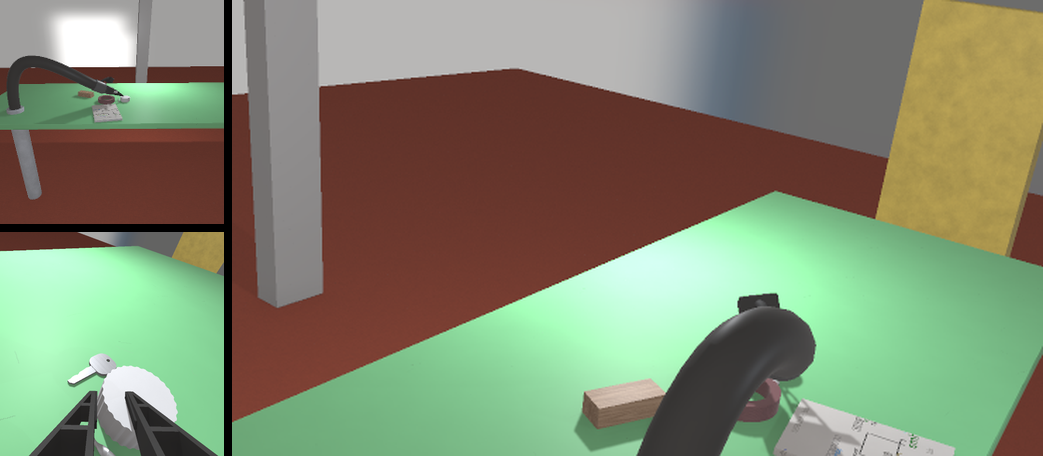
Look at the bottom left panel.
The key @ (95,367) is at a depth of 16.4 cm.
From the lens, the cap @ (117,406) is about 11.4 cm away.
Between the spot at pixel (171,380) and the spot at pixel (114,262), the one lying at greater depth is the spot at pixel (114,262).
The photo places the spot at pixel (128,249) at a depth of 76.1 cm.
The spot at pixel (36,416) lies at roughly 11.6 cm from the camera.
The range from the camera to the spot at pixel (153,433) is 7.4 cm.
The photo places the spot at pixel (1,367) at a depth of 13.7 cm.
